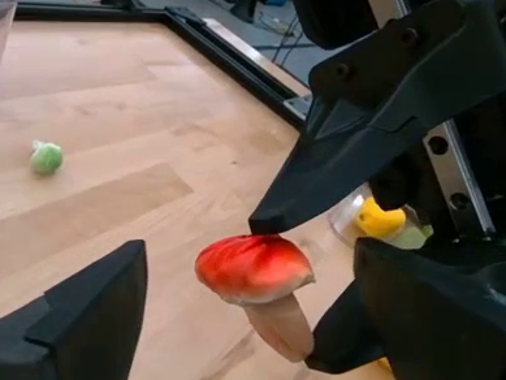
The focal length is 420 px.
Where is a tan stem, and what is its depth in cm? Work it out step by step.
Pixel: (276, 318)
Endpoints: (263, 338), (304, 319)
Size in pixels = sqrt((304 - 263)^2 + (338 - 319)^2) = 45 px
True size ≈ 1.1 cm
Depth = focal length * true size / size in pixels = 420 * 1.1 / 45 = 10.3 cm
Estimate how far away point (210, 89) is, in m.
0.661
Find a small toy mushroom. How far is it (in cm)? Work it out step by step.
Pixel: (253, 268)
Endpoints: (246, 313), (302, 252)
Size in pixels = sqrt((302 - 246)^2 + (313 - 252)^2) = 83 px
True size ≈ 1.8 cm
Depth = focal length * true size / size in pixels = 420 * 1.8 / 83 = 9.1 cm
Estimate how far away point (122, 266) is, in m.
0.088
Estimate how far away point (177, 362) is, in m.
0.299
